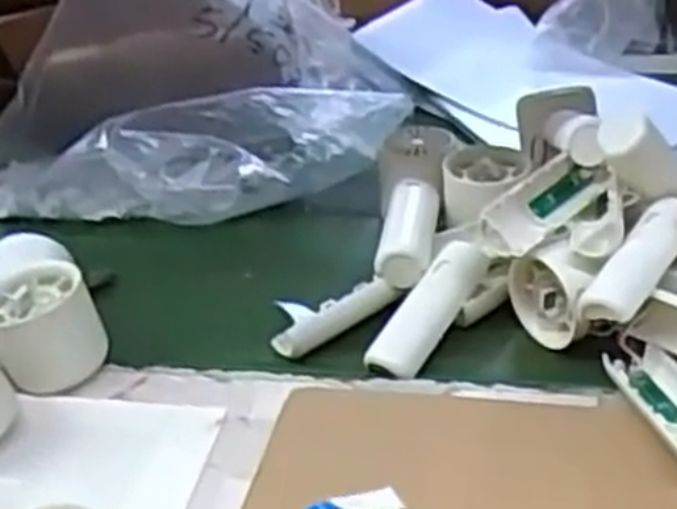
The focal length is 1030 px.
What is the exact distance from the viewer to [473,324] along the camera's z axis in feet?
1.988

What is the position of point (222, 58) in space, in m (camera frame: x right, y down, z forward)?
(-0.082, -0.141, 0.768)

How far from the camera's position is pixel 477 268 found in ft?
1.999

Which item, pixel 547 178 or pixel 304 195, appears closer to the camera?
pixel 547 178

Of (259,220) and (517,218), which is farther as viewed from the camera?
(259,220)

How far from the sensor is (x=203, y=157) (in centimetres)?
68.4

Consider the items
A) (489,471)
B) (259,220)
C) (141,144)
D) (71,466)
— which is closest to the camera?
(489,471)

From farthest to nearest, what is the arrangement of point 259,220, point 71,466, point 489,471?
1. point 259,220
2. point 71,466
3. point 489,471

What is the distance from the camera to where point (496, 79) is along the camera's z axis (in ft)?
2.904

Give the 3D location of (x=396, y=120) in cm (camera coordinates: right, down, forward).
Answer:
(4.5, -10.2, 79.1)

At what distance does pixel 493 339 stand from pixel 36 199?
14.08 inches

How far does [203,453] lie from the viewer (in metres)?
0.542

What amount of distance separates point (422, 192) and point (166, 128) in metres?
0.174

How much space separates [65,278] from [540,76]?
44.8 centimetres

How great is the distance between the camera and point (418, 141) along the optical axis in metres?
0.703

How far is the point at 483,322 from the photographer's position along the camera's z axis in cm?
60.7

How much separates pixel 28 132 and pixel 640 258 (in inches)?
18.30

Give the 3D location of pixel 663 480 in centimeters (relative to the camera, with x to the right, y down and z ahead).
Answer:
(15.4, 10.7, 47.5)

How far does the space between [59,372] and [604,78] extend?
1.609ft

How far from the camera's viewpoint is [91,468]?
541 mm

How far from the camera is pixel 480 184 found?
0.675 meters

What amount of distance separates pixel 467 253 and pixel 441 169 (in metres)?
0.088

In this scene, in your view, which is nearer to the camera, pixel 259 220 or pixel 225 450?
pixel 225 450
